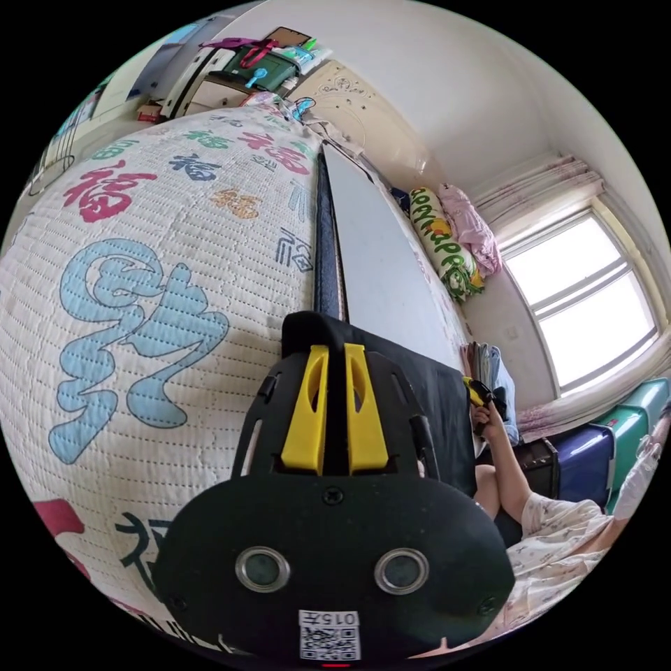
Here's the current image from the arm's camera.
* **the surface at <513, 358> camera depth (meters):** 1.6
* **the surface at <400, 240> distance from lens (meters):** 0.9
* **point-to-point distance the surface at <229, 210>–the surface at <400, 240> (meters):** 0.9
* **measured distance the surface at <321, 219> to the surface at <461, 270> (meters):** 1.8
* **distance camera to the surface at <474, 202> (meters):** 2.0
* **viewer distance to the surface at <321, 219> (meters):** 0.4
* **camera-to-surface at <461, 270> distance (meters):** 1.7
